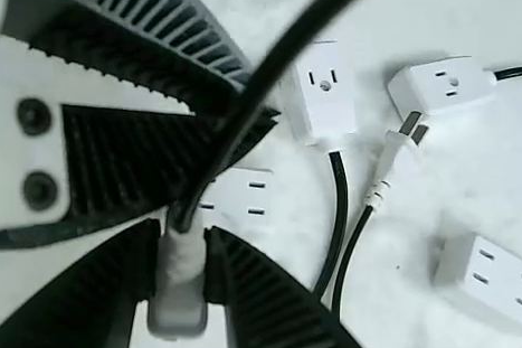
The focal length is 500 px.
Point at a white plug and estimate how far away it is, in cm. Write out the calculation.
Pixel: (491, 284)
Edges: (482, 320), (514, 256)
Size in pixels = sqrt((514 - 482)^2 + (320 - 256)^2) = 72 px
Actual size: about 3.4 cm
Distance = focal length * actual size / size in pixels = 500 * 3.4 / 72 = 23.6 cm
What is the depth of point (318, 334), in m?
0.09
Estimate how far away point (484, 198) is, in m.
0.26
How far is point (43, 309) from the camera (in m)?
0.09
